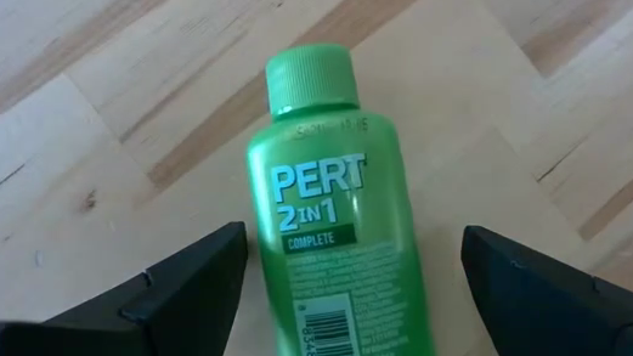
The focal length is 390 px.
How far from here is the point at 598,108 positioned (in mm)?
114

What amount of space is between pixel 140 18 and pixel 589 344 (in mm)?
122

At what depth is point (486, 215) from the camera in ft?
0.359

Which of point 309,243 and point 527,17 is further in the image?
point 527,17

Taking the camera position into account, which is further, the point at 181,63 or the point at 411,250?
the point at 181,63

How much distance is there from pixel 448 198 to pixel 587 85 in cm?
5.4

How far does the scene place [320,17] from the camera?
109mm

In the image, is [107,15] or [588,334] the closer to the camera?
[588,334]

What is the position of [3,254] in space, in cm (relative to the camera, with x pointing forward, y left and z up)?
(10.0, 8.0, -2.0)

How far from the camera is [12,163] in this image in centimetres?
10.1

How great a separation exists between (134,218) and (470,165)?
0.092m

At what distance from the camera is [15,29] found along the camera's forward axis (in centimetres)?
10.3

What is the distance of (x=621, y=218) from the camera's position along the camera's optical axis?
11.2 centimetres

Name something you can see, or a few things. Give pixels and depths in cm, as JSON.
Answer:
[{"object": "bright green bottle", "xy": [328, 238], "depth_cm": 8.1}]

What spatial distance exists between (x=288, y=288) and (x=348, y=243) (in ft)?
0.052

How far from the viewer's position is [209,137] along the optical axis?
105mm

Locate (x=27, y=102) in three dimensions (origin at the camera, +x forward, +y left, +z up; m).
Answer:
(0.102, 0.075, 0.020)

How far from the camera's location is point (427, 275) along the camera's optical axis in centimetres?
10.8
